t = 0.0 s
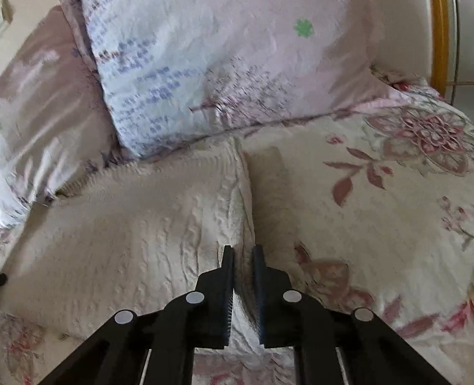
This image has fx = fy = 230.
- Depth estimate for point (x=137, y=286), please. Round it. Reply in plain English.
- I'd say 7 inches.
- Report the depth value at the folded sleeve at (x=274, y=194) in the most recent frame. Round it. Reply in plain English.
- Its depth is about 9 inches.
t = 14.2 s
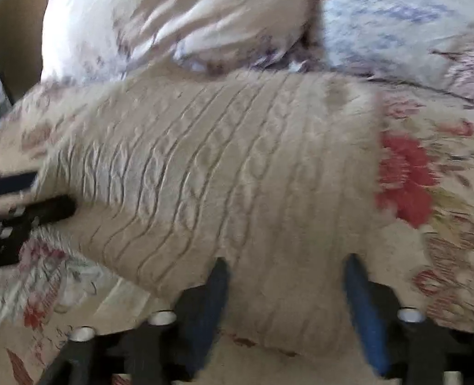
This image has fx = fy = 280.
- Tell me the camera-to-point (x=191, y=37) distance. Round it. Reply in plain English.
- Looks like 12 inches.
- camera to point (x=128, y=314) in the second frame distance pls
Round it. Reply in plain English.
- Somewhere near 6 inches.
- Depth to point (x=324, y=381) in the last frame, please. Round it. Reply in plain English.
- Roughly 4 inches.
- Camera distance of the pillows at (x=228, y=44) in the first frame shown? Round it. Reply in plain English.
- The depth is 9 inches.
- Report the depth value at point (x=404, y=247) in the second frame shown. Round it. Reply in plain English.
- Around 6 inches.
